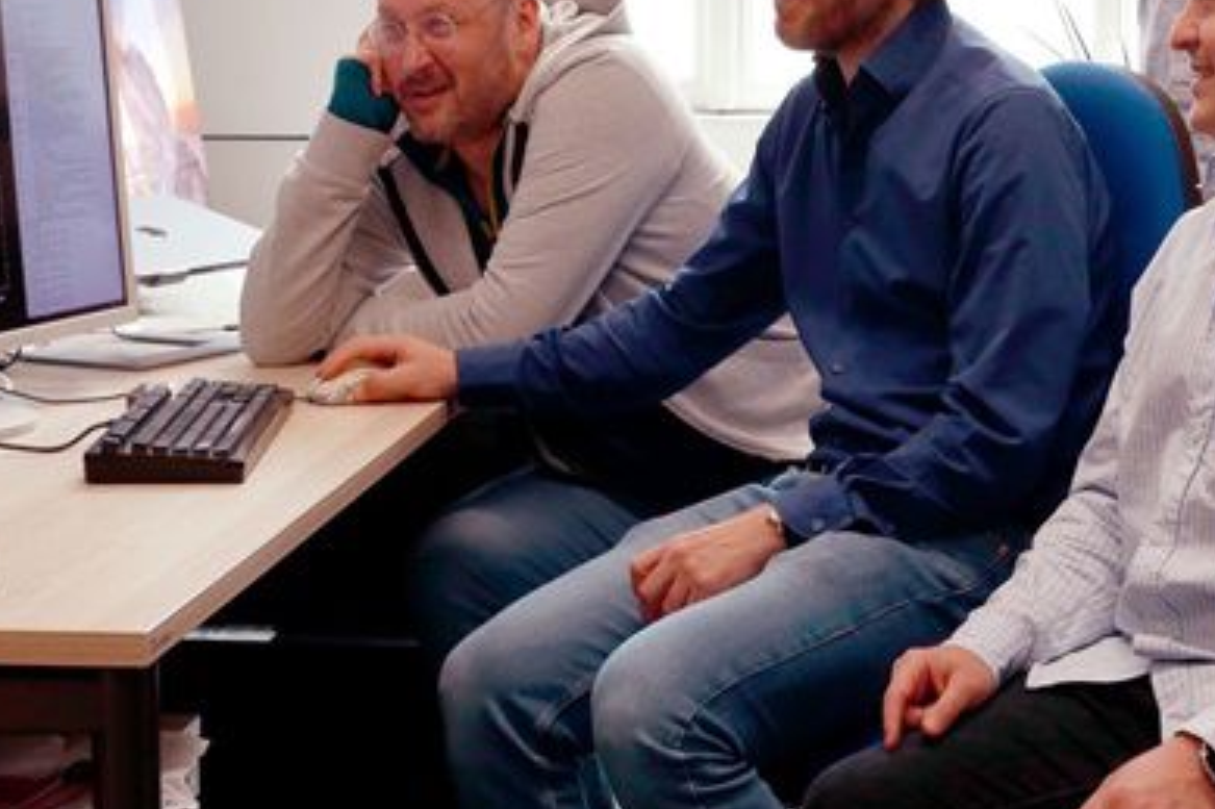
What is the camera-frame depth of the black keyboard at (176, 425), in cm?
219.2
